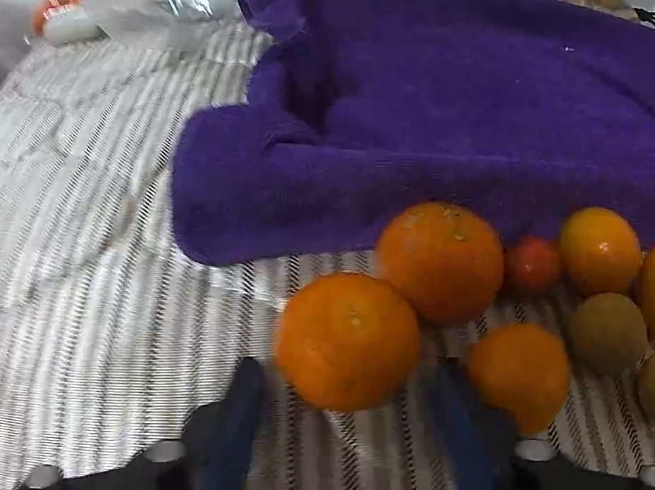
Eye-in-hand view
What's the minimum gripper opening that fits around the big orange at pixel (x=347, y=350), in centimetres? That'd be about 3.8 cm.
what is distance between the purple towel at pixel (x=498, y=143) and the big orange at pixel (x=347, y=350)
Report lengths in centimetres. I'd say 13.5 cm.
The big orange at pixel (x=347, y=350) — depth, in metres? That's 0.107 m.
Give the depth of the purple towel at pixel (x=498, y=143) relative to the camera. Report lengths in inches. The depth is 7.6 in.
